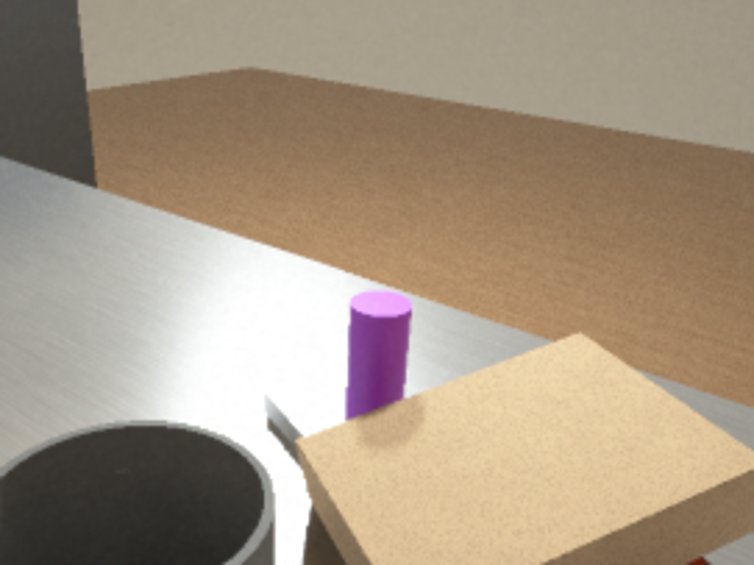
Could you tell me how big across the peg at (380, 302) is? 1.2 inches
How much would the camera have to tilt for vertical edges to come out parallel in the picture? 23 degrees
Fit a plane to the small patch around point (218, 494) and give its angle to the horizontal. 90 degrees
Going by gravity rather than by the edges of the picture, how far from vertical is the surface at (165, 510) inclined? 0 degrees
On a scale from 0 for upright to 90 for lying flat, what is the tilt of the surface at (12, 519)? 0 degrees
